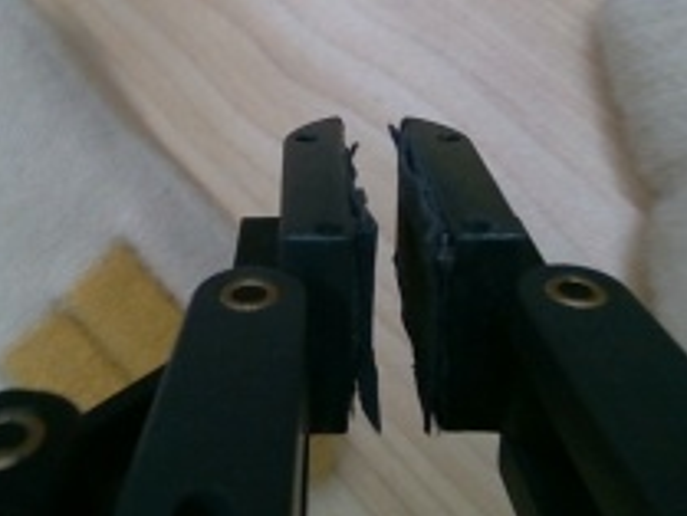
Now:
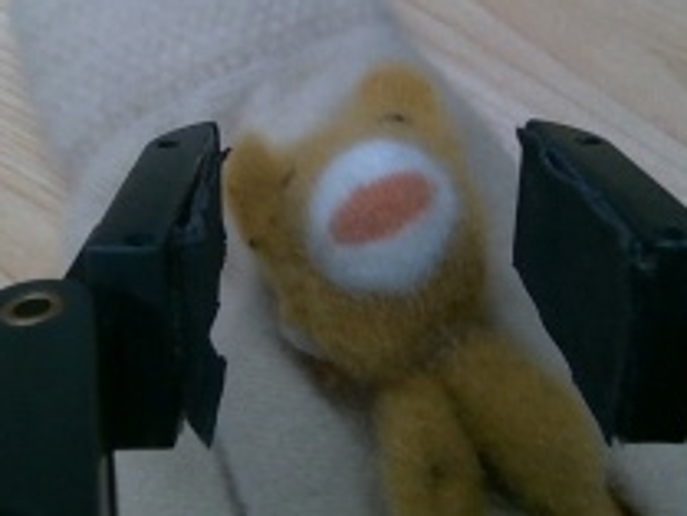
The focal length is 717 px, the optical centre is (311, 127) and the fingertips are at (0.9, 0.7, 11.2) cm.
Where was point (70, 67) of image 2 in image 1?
[683, 89]
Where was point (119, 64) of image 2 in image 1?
out of view
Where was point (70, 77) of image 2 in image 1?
[683, 98]
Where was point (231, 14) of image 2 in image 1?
out of view
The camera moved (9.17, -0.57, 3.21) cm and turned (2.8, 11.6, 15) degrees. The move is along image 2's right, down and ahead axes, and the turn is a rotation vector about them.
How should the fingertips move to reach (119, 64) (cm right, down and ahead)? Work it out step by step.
Same point in image 1: out of view, so can't triangulate
Depth by eye ~ 14.6 cm
Right of the camera = (x - centre x) * depth / focal length = (119 - 311) * 14.6 / 717 = -3.9 cm
Down from the camera = (y - centre y) * depth / focal length = (64 - 127) * 14.6 / 717 = -1.3 cm
Offset = (right, down, depth) - fingertips = (-3.9, -1.3, 14.6) - (0.9, 0.7, 11.2) = (-4.8, -2.0, 3.4) cm
If I closed now, would that point be between the fingertips? no
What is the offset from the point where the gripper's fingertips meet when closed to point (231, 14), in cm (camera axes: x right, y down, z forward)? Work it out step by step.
Same point in image 1: out of view, so can't triangulate
Depth by eye ~ 14.9 cm
Right of the camera = (x - centre x) * depth / focal length = (231 - 311) * 14.9 / 717 = -1.7 cm
Down from the camera = (y - centre y) * depth / focal length = (14 - 127) * 14.9 / 717 = -2.3 cm
Offset = (right, down, depth) - fingertips = (-1.7, -2.3, 14.9) - (0.9, 0.7, 11.2) = (-2.6, -3.0, 3.7) cm
If I closed now, would that point be between the fingertips? no
